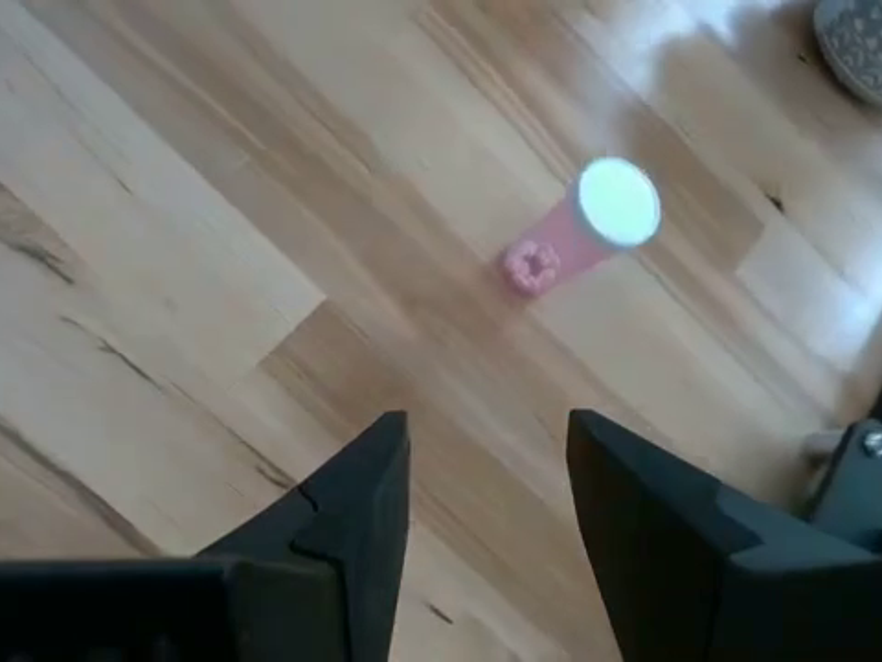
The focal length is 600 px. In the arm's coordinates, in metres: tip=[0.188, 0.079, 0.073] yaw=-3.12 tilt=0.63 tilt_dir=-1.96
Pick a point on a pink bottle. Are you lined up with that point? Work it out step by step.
Pink bottle: pixel (603, 221)
Where the gripper would land if lowered vertically: (395, 443)
Gap right in the picture: about 0.044 m
Gap up in the picture: about 0.059 m
Picture right, in the arm's axes = (cos(yaw), sin(yaw)) = (cos(-3.12), sin(-3.12)) = (-1.000, -0.022)
Picture up, in the arm's axes = (-sin(yaw), cos(yaw)) = (0.022, -1.000)
Move = gap right * picture right + gap up * picture up = 0.044 * (-1.000, -0.022) + 0.059 * (0.022, -1.000) = (-0.043, -0.060) m
New position = tip + move = (0.188, 0.079) + (-0.043, -0.060) = (0.145, 0.019) m
Distance to move = sqrt((-0.043)^2 + (-0.060)^2) = 0.074 m
Lined up (within 0.02 m)? 0.074 >= 0.02, so no
